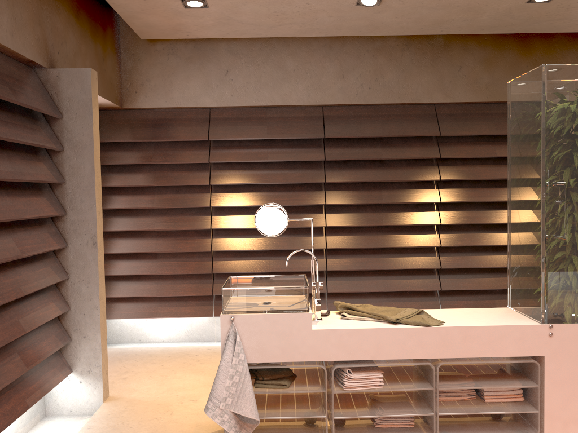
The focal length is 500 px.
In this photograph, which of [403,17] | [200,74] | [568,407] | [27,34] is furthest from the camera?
[200,74]

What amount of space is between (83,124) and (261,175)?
166cm

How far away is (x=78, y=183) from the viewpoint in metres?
2.96

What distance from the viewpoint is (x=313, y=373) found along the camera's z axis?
2572mm

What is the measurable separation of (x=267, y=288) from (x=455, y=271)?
2585mm

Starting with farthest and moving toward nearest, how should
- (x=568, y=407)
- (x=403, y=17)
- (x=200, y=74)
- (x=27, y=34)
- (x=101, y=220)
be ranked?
1. (x=200, y=74)
2. (x=403, y=17)
3. (x=101, y=220)
4. (x=27, y=34)
5. (x=568, y=407)

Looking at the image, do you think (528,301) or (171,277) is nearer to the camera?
(528,301)

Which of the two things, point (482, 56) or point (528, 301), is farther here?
point (482, 56)

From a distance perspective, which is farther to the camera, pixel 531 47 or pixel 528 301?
pixel 531 47

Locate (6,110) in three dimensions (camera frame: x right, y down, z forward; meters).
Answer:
(-1.41, -0.53, 2.50)

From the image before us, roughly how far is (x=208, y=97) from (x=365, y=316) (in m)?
2.58

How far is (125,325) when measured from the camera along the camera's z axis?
14.7ft

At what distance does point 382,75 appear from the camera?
4.29 m

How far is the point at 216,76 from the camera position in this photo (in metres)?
4.28

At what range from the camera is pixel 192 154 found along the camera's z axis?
426 centimetres

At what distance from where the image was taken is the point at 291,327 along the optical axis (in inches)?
91.7

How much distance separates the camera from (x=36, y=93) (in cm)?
274

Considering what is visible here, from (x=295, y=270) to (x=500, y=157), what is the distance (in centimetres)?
200

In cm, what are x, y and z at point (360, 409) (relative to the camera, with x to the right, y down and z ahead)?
(35, 93, 242)

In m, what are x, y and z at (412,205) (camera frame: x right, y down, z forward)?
(1.08, -0.10, 4.36)

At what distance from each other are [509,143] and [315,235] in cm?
202

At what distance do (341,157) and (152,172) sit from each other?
63.8 inches

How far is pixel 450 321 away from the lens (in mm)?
2433
